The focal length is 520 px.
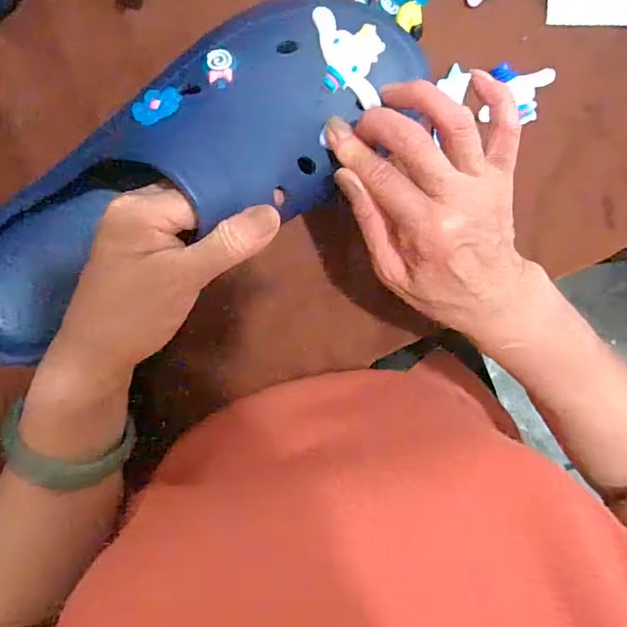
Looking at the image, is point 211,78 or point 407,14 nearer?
point 211,78

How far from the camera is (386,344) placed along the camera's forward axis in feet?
1.188

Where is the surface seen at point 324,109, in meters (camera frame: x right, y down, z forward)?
(0.006, -0.111, 0.272)

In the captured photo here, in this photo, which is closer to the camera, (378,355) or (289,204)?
(289,204)

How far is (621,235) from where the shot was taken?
37.4 cm

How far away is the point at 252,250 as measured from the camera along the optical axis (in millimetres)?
240

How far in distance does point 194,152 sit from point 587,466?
0.303 metres

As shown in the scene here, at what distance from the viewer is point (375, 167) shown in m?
0.254

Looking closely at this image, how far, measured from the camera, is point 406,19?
1.032ft

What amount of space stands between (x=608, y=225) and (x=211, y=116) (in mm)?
293

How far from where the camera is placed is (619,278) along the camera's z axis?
110.2 centimetres

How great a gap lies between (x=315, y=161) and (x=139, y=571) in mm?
208

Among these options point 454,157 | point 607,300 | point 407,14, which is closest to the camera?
point 454,157

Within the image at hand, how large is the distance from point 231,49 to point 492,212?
0.166 m

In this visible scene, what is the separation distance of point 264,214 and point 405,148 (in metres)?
0.074

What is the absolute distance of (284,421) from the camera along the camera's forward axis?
1.017 feet

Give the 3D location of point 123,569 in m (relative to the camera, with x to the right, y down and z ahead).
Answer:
(-0.082, 0.109, 0.248)

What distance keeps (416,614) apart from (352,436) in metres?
0.099

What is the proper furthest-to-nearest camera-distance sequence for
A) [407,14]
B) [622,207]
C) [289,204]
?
1. [622,207]
2. [407,14]
3. [289,204]

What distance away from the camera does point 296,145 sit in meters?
0.268

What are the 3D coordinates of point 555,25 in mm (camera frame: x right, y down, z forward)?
(169, -202, 336)

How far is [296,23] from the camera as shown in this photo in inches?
11.02

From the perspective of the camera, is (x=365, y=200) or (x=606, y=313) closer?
(x=365, y=200)
